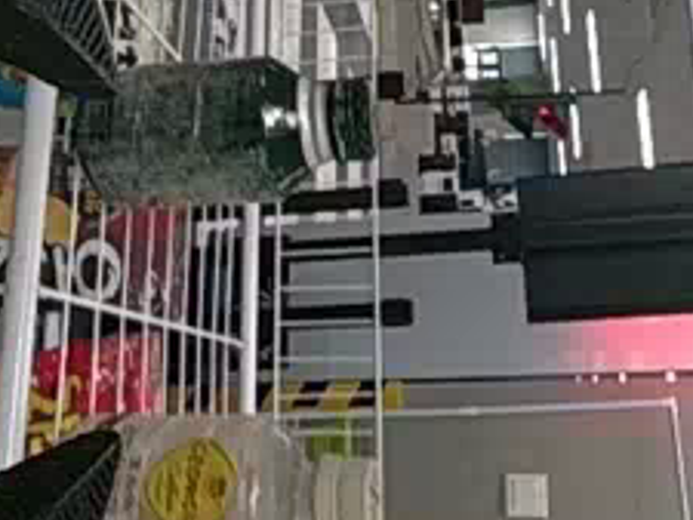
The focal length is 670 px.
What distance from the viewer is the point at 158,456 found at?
26.3 cm

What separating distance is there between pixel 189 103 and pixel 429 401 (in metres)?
1.94

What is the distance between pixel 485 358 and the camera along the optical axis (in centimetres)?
212.0

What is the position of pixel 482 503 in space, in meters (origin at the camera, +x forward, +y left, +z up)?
(1.996, -0.412, -0.736)

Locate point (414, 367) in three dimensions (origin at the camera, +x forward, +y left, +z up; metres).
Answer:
(2.158, -0.222, -0.349)

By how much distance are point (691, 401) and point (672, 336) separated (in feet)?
0.69

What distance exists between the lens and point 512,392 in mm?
2078

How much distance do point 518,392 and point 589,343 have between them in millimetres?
275

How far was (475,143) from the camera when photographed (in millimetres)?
9114

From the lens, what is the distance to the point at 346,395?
7.014 feet

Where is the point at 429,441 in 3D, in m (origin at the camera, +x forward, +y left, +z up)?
(2.067, -0.261, -0.565)

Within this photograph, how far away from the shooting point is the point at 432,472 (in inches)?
80.56

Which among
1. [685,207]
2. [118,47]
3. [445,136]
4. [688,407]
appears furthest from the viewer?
[445,136]

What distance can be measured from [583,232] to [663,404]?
857mm

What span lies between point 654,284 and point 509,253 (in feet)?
1.08

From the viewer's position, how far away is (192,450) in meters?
0.26

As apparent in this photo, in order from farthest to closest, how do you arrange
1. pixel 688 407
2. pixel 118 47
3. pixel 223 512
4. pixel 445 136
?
1. pixel 445 136
2. pixel 688 407
3. pixel 118 47
4. pixel 223 512

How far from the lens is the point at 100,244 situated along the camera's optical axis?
519mm

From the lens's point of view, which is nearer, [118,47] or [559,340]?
[118,47]

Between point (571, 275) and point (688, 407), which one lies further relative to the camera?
point (688, 407)

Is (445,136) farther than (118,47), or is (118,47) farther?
(445,136)

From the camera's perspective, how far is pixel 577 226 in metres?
1.37

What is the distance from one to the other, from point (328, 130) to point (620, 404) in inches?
74.94
